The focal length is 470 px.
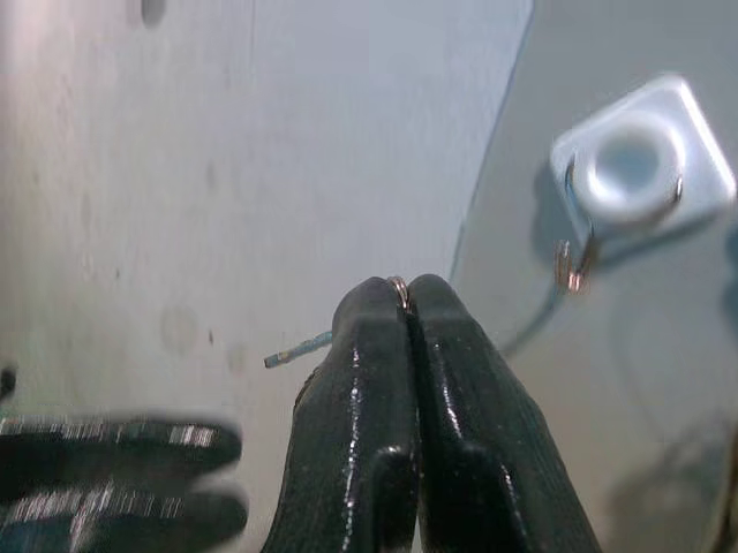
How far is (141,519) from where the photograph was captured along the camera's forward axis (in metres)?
0.120

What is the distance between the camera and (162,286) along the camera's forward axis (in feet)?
1.364

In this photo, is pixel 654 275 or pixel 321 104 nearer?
pixel 654 275

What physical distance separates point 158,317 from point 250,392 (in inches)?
6.30

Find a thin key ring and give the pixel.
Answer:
(397, 285)

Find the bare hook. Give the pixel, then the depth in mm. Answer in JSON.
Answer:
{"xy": [574, 278], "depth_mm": 158}

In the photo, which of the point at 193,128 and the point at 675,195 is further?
the point at 193,128

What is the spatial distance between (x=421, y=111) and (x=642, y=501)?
0.544ft

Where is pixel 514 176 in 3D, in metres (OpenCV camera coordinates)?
(0.055, -0.036, 0.176)

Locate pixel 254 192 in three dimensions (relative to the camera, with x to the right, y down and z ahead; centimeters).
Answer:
(-7.4, -5.1, 30.3)

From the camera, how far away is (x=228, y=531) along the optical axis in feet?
0.433

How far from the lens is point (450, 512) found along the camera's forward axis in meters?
0.062

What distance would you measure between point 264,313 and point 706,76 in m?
0.251

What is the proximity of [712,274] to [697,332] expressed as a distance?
0.017 m

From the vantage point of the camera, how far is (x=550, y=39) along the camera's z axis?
0.164 meters

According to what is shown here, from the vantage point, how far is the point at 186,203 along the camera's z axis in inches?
14.72

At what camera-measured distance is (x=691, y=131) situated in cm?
13.0

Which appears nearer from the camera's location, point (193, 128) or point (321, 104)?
point (321, 104)

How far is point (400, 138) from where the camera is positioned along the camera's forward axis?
21.4cm
